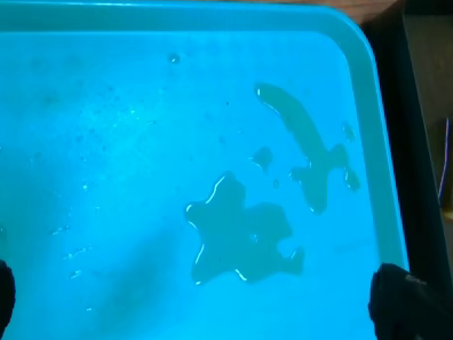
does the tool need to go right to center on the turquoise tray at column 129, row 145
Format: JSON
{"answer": false}
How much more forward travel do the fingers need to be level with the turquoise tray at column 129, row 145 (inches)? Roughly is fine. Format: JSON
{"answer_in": 6}
